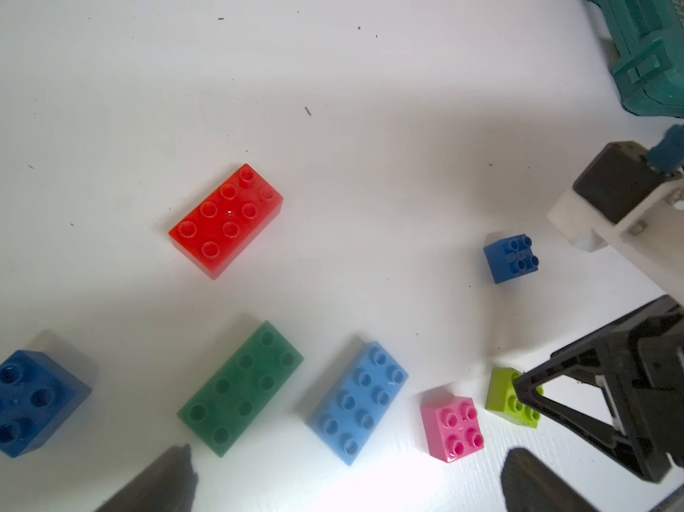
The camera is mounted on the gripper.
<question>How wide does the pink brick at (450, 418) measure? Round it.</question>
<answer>I'd say 4 centimeters.</answer>
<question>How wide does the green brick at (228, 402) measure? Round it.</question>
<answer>I'd say 3 centimeters.</answer>
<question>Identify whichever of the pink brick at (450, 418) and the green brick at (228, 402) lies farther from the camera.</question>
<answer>The pink brick sits farther back.</answer>
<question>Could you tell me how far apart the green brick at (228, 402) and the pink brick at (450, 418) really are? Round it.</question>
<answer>Close to 14 centimeters.</answer>
